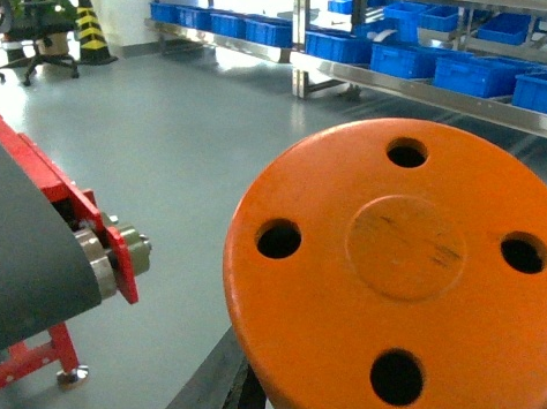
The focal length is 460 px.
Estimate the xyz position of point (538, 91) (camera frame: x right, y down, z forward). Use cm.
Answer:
(126.6, -54.3, 211.5)

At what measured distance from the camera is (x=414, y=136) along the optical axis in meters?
0.068

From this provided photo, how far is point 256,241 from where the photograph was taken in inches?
2.65

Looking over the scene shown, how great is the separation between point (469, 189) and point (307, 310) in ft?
0.094

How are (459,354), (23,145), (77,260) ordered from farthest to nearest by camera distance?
(23,145) > (77,260) > (459,354)

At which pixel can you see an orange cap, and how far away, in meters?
[410,279], 0.062 meters

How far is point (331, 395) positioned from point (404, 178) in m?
0.032

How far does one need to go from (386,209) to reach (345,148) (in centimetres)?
1.1

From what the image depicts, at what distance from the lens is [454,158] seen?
6.6cm

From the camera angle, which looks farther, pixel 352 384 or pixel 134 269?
pixel 134 269

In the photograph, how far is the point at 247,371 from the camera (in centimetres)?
7.3

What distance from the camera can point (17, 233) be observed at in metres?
0.525

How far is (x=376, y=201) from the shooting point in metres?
0.065

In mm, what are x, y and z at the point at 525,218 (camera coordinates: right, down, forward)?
(35, 2, 62)

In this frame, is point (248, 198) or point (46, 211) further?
point (46, 211)

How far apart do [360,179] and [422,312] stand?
2.1 cm

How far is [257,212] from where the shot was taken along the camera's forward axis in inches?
2.66

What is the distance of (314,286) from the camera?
0.064 m
